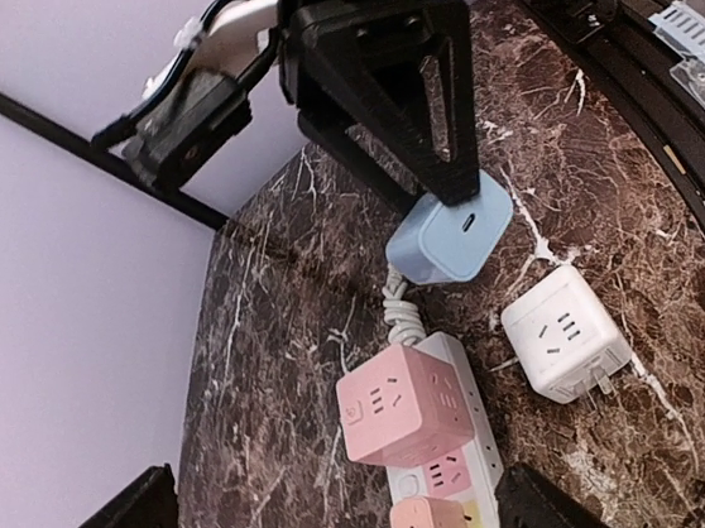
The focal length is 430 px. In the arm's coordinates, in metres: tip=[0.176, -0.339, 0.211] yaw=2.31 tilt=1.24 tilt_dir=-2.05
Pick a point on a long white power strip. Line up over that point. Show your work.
Long white power strip: at (479, 452)
Where the gripper would land: (584, 500)
Offset right in the image ≈ -0.054 m
Offset up in the image ≈ 0.044 m
Image right, in the arm's axes = (cos(yaw), sin(yaw)) = (cos(2.31), sin(2.31)) = (-0.674, 0.739)
Image up, in the arm's axes = (-sin(yaw), cos(yaw)) = (-0.739, -0.674)
Move = offset right × image right + offset up × image up = -0.054 × (-0.674, 0.739) + 0.044 × (-0.739, -0.674) = (0.004, -0.070) m
Goal = tip + move = (0.176, -0.339) + (0.004, -0.070) = (0.180, -0.409) m
Distance to move = √(0.004² + (-0.070)²) = 0.070 m
Lined up already (within 0.02 m)? 0.070 ≥ 0.02, so no
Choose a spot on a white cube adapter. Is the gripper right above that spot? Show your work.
White cube adapter: at (569, 345)
Where the gripper would land: (584, 500)
Offset right in the image ≈ 0.026 m (measured parallel to the ground, though from here the point appears left of the landing spot)
Offset up in the image ≈ 0.078 m
Image right, in the arm's axes = (cos(yaw), sin(yaw)) = (cos(2.31), sin(2.31)) = (-0.674, 0.739)
Image up, in the arm's axes = (-sin(yaw), cos(yaw)) = (-0.739, -0.674)
Move = offset right × image right + offset up × image up = 0.026 × (-0.674, 0.739) + 0.078 × (-0.739, -0.674) = (-0.075, -0.033) m
Goal = tip + move = (0.176, -0.339) + (-0.075, -0.033) = (0.101, -0.372) m
Distance to move = √((-0.075)² + (-0.033)²) = 0.082 m
Lined up (within 0.02 m)? 0.082 ≥ 0.02, so no
